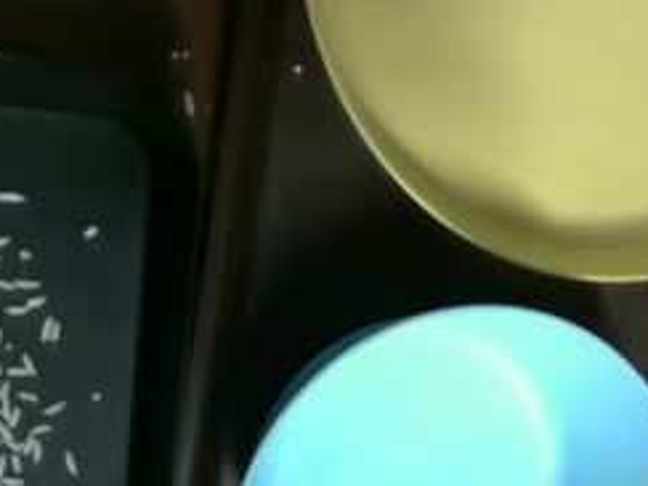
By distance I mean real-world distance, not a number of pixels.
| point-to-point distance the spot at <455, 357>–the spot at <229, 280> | 6.9 centimetres. |
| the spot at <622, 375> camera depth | 22.4 centimetres. |
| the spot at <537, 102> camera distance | 25.2 centimetres. |
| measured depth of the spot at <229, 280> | 23.7 centimetres. |
